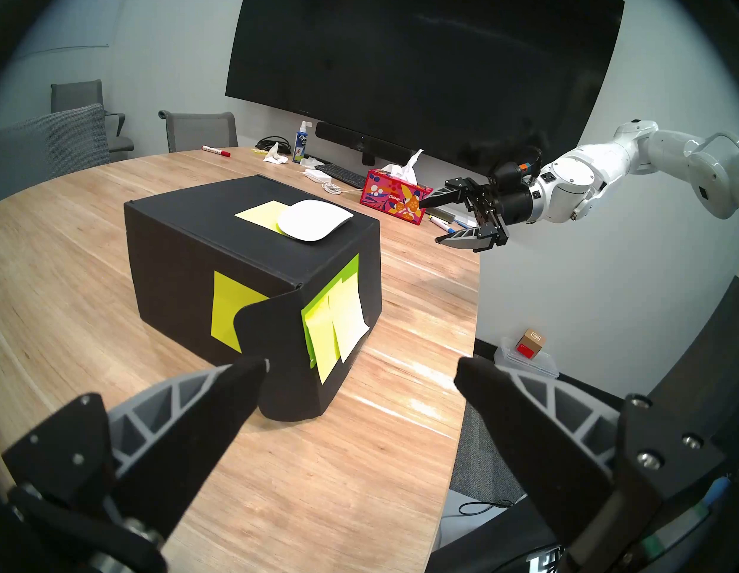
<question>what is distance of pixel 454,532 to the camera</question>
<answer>81.2 centimeters</answer>
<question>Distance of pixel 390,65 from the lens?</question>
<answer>109.2 centimeters</answer>
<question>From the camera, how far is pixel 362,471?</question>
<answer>26.5 centimeters</answer>
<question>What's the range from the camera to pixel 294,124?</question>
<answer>143.4 centimeters</answer>
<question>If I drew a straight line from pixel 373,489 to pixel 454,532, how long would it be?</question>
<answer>86.2 centimeters</answer>
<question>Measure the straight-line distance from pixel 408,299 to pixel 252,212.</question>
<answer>33.9 centimeters</answer>
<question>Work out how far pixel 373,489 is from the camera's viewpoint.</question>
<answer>25.3 centimeters</answer>
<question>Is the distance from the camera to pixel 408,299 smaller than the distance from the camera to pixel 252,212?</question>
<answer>No</answer>
